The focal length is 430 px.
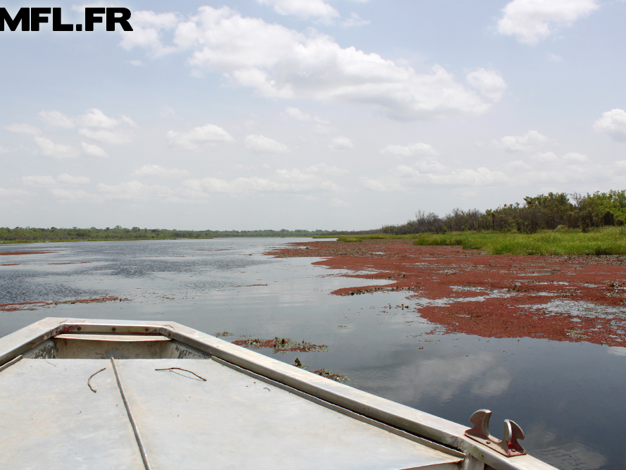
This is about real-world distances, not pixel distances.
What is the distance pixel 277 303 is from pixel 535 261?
15.2 meters

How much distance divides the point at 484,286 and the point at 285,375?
10686 millimetres

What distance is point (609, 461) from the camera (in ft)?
10.7

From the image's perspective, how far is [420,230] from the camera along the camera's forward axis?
72.5 metres

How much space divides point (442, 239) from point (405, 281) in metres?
27.6

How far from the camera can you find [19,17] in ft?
33.3

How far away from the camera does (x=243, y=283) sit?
14776 millimetres

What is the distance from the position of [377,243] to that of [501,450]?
5048 centimetres

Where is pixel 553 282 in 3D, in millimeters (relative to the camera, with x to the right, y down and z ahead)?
(7277, 1431, 12954)

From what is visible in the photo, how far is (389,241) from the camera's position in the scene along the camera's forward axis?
5709 cm

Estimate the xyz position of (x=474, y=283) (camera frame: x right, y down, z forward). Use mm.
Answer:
(4965, 1491, 13097)

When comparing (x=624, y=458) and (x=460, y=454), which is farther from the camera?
(x=624, y=458)

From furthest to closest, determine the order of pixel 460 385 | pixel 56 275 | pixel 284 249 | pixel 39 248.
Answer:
1. pixel 39 248
2. pixel 284 249
3. pixel 56 275
4. pixel 460 385

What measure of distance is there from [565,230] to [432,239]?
42.1ft

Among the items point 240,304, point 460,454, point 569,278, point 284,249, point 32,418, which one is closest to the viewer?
point 460,454

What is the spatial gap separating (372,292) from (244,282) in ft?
16.5

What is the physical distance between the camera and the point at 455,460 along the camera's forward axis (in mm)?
2005

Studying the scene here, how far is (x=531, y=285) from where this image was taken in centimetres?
1223

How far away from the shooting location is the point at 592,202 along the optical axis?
163ft

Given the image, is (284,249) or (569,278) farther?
(284,249)

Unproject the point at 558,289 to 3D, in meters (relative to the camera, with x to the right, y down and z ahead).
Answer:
(6.51, 1.46, 11.35)

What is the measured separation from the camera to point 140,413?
261 cm

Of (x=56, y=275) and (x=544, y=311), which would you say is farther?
(x=56, y=275)
